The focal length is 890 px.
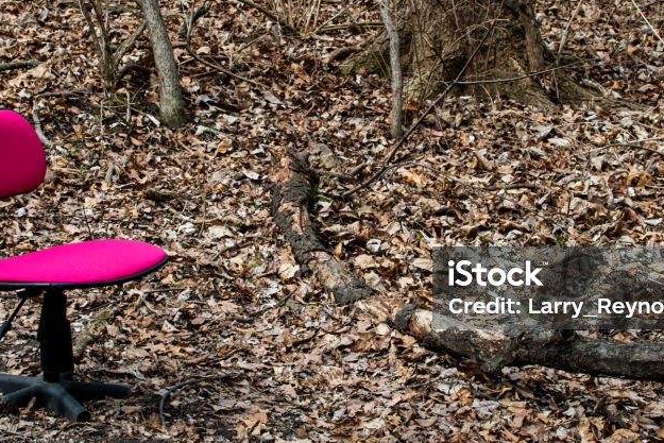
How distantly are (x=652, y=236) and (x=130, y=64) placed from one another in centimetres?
425

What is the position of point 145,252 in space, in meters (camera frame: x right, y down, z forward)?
(-0.79, 0.13, 3.80)

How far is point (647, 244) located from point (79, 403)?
375 centimetres

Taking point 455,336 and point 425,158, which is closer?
point 455,336

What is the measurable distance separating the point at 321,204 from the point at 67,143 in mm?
1975

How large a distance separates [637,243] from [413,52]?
9.37 feet

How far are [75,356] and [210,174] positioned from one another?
2238 mm

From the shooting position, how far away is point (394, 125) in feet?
23.2

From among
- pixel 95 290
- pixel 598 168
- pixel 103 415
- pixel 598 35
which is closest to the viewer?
pixel 103 415

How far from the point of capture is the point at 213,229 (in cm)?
590

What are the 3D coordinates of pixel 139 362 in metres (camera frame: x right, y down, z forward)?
(-0.97, 0.71, 4.54)

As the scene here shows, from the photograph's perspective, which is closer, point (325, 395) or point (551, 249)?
point (325, 395)

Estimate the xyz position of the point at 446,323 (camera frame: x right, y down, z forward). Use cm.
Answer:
(60, 53, 470)

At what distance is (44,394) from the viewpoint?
3.92 m

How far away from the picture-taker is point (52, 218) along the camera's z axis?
19.2 feet

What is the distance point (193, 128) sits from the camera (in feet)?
22.9

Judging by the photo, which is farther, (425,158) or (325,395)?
(425,158)

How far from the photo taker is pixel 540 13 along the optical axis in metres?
9.10

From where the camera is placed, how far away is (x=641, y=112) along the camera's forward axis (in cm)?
762

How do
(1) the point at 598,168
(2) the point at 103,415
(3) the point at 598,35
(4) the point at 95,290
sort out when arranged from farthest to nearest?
(3) the point at 598,35
(1) the point at 598,168
(4) the point at 95,290
(2) the point at 103,415

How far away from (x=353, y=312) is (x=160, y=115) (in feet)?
8.96

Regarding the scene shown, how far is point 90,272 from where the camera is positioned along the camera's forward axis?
3.52 m

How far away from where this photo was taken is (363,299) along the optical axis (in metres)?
5.18
